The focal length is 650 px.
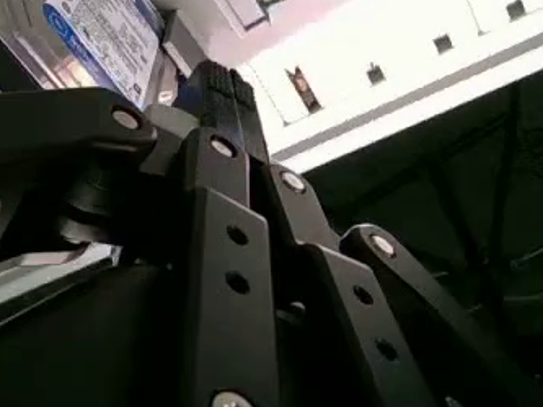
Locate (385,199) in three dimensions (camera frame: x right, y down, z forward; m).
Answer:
(0.234, -0.011, 1.407)

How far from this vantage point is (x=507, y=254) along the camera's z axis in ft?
5.081

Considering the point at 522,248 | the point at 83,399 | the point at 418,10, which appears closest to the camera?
the point at 83,399

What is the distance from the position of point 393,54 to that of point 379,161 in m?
0.988

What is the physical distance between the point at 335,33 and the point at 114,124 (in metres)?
0.273

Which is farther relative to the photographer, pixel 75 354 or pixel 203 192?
pixel 203 192

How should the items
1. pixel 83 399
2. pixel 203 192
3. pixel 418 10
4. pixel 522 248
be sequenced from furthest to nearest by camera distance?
1. pixel 522 248
2. pixel 418 10
3. pixel 203 192
4. pixel 83 399

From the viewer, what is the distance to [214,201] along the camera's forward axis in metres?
0.100

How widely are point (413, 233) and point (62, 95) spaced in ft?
4.597

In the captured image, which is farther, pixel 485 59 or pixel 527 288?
pixel 527 288

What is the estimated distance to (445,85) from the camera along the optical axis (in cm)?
38.4

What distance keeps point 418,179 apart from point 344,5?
3.514 feet

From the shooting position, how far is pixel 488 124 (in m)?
1.307

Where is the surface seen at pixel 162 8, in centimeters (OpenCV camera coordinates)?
(-5.8, -10.4, 33.5)

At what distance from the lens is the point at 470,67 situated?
0.379 m

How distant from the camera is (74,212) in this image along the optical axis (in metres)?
0.106

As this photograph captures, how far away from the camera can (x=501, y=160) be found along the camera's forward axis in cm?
135.9

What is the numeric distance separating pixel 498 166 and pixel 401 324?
1.329m

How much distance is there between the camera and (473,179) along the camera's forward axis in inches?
54.59

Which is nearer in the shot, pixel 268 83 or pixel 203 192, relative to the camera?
pixel 203 192

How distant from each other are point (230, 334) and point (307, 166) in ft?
1.112

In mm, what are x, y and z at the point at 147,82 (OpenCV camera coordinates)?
(-55, -54, 279)

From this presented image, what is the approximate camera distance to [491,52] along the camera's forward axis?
374 millimetres
